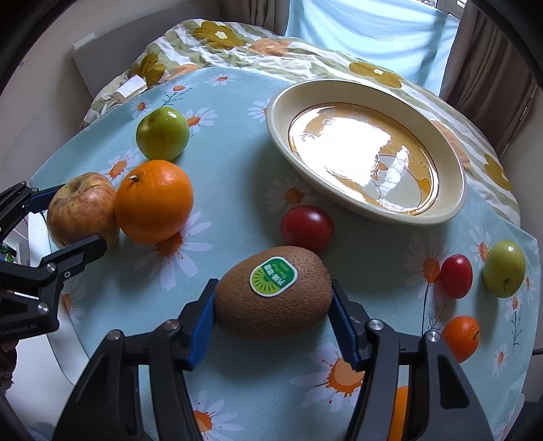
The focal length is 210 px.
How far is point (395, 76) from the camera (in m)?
0.65
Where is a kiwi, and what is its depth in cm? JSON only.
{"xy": [274, 292], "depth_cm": 9.1}
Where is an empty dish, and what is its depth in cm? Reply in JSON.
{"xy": [364, 150], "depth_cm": 17.5}
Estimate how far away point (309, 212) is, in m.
0.12
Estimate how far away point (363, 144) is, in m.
0.18
